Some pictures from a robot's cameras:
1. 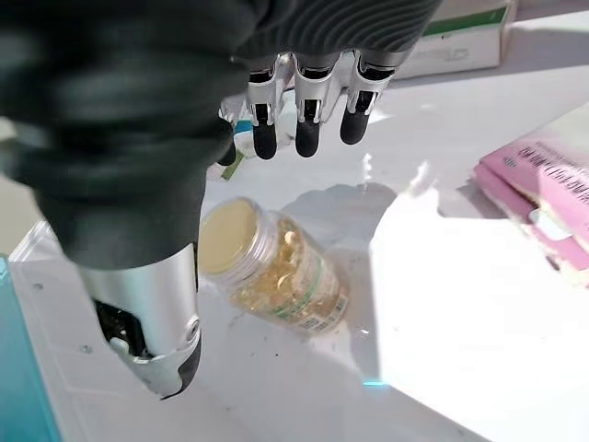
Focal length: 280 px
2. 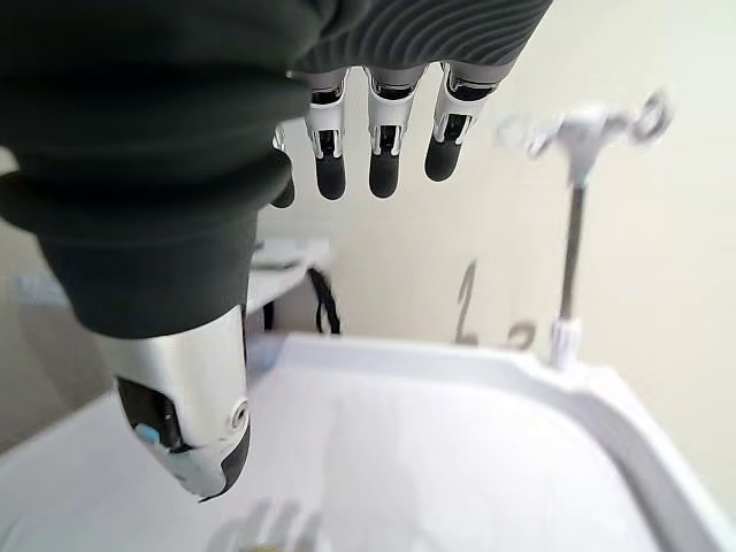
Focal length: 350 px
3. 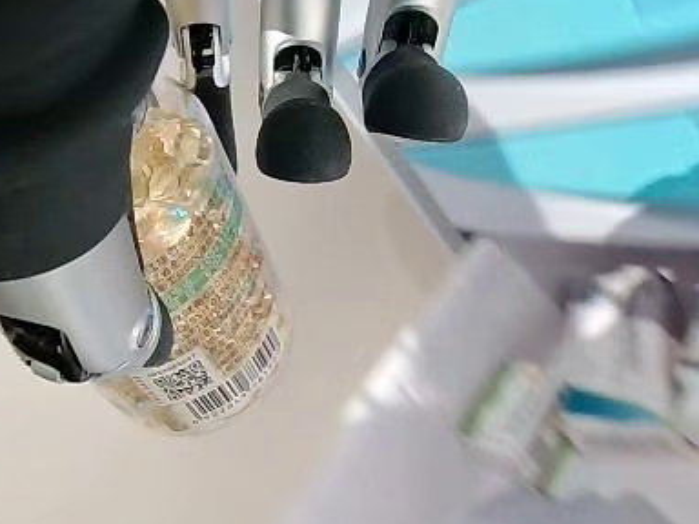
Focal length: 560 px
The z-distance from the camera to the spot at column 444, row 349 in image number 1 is 145 millimeters.
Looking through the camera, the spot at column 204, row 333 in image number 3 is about 111 millimeters away.
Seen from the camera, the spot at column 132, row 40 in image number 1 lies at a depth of 39 millimeters.
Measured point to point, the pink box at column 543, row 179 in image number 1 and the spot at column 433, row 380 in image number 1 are 111 millimeters apart.
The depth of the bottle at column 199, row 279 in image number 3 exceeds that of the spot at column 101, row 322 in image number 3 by 31 millimeters.
